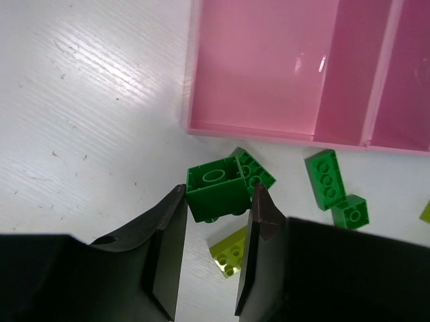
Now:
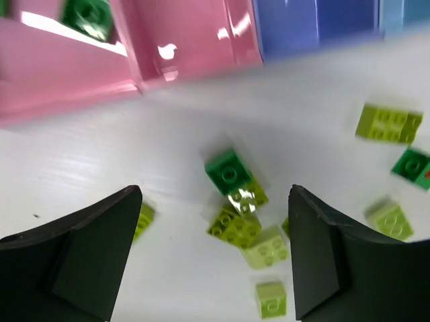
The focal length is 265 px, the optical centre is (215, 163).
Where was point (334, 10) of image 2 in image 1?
out of view
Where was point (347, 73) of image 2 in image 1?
[428, 173]
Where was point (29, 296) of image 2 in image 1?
on the gripper
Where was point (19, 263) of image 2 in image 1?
on the gripper
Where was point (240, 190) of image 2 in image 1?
hidden
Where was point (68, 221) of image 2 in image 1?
on the gripper
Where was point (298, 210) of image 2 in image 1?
on the gripper
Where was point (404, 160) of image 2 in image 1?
out of view
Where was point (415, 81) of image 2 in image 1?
out of view
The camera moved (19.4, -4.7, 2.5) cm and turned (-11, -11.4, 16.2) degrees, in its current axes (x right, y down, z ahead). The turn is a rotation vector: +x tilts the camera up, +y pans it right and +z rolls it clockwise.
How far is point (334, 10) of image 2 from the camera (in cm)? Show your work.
In image 1: out of view, so can't triangulate
Depth ≈ 19.4 cm
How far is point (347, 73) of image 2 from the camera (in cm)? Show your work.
In image 1: (428, 173)
Lens distortion: small
Corrected for the turn = (428, 173) rotated by (11, 11.4, -16.2) degrees = (528, 34)
Disparity in x = 528 - 347 = 181 px
Pixels from centre = 528 - 215 = 313 px
Depth = (focal length · move right - pixels from centre · move ahead) / disparity = (265 · 19.4 - 313 · 2.5) / 181 = (5141 - 782.5) / 181 = 4358.5 / 181 = 24.1 cm
